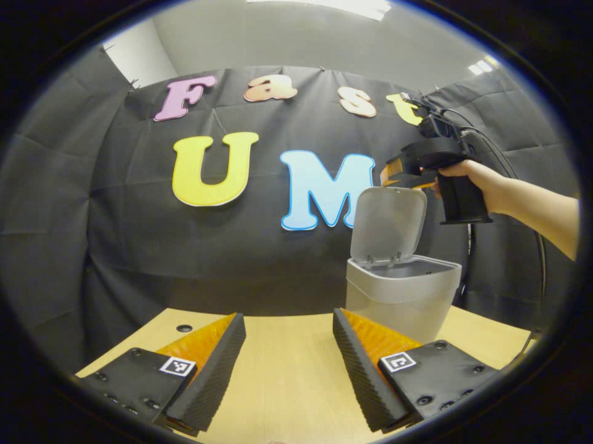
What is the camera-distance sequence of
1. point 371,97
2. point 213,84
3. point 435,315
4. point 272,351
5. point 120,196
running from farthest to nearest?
1. point 371,97
2. point 213,84
3. point 120,196
4. point 272,351
5. point 435,315

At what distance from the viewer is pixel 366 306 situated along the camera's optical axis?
1.106 feet

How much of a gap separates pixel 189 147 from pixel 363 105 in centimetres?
92.6

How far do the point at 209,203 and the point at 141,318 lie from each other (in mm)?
727

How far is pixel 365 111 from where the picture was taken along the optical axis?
87.7 cm

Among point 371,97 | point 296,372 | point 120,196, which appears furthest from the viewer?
point 371,97

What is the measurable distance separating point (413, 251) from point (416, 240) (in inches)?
1.60

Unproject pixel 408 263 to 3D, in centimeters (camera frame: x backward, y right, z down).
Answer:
(-46.7, 30.7, 12.3)

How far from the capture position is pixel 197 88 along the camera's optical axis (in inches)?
29.41

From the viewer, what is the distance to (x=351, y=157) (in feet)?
2.568

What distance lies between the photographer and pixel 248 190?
71.2 centimetres

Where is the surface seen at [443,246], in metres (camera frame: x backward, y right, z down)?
(-0.878, 0.831, 0.146)

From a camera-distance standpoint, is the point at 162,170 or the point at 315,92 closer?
the point at 162,170

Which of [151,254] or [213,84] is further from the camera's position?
[213,84]

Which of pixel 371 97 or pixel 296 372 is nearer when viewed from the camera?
pixel 296 372

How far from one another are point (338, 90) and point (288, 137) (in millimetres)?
517

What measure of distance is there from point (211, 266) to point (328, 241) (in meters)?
0.453

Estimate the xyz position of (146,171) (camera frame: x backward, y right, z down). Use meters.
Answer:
(-0.653, -0.650, -0.262)

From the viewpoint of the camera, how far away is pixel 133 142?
2.137ft

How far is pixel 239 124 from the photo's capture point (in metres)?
0.761

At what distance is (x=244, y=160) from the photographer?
0.717 meters

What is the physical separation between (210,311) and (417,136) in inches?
58.43

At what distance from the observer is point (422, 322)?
0.288 meters
